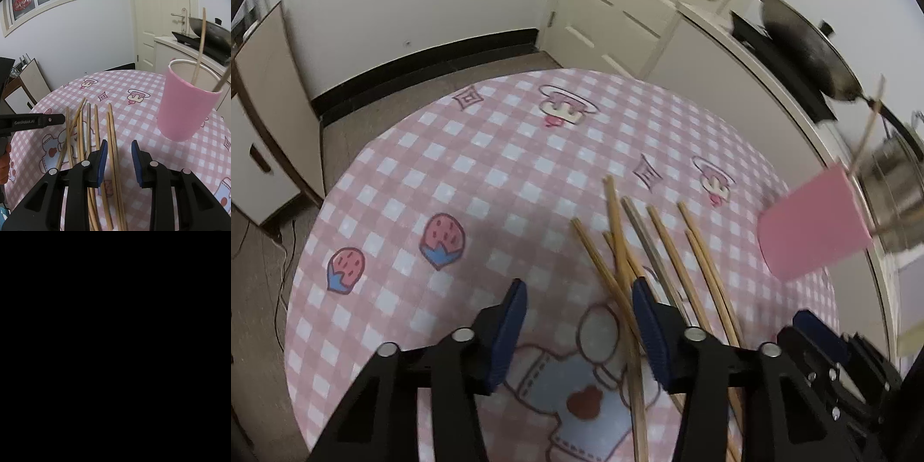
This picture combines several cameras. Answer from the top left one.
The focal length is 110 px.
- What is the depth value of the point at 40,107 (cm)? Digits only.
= 27.2
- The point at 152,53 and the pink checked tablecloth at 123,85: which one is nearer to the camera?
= pink checked tablecloth at 123,85
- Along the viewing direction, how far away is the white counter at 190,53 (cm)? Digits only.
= 27.4
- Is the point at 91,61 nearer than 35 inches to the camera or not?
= No
